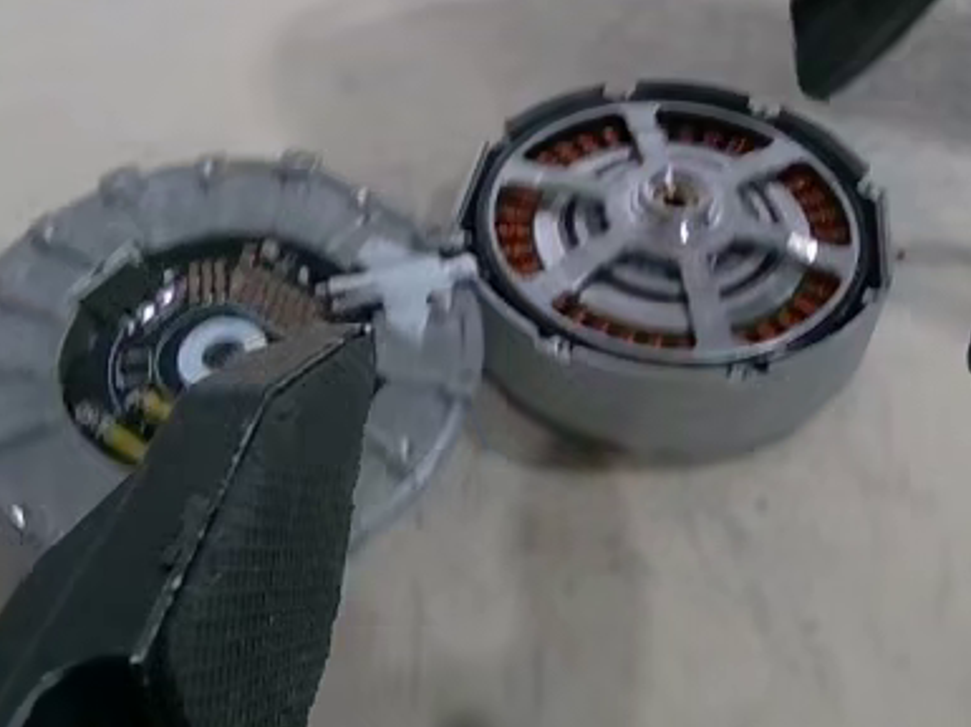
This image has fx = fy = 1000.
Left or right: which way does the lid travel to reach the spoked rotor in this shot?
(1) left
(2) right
(2)

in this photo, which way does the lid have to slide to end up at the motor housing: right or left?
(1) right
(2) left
(1)

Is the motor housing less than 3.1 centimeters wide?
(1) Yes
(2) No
(2)

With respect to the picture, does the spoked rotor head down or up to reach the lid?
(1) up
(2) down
(2)

